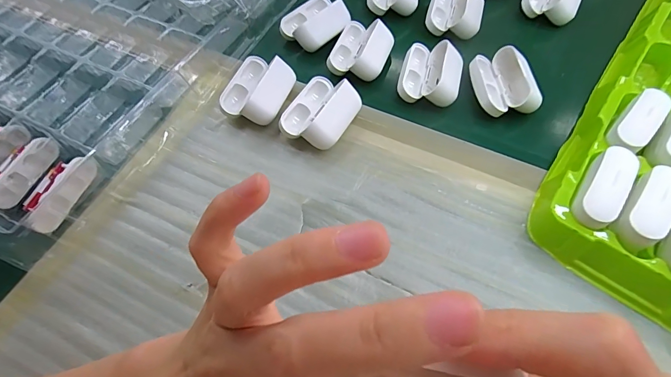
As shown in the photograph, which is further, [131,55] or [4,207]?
[131,55]

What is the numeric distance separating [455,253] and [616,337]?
0.194 metres

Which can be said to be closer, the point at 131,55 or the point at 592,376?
the point at 592,376

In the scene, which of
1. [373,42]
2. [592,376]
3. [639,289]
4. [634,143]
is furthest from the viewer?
[373,42]

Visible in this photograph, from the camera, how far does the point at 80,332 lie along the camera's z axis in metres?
0.258

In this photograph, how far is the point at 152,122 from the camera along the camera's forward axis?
1.106ft

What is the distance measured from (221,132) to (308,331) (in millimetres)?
275

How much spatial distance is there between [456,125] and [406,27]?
0.137 m

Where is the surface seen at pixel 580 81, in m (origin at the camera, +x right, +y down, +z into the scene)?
(0.230, -0.100, 0.353)

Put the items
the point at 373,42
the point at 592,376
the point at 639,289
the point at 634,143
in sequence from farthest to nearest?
the point at 373,42, the point at 634,143, the point at 639,289, the point at 592,376

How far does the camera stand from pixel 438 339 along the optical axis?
2.96 inches

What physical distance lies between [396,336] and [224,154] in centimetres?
27.1

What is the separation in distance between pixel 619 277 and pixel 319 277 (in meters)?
0.251

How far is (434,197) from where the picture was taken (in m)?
0.289

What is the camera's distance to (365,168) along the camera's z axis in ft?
0.987

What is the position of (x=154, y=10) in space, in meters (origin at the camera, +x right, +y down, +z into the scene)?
(-0.188, -0.185, 0.391)

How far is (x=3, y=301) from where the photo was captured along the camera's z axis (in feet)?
0.863

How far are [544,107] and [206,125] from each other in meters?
0.305

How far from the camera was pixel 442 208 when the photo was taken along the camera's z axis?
28.6 centimetres

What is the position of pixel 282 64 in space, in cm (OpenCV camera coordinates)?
(-4.7, -11.0, 33.4)

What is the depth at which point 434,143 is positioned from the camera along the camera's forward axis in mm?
317

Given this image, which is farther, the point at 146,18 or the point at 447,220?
the point at 146,18

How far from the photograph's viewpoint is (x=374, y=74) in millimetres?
356
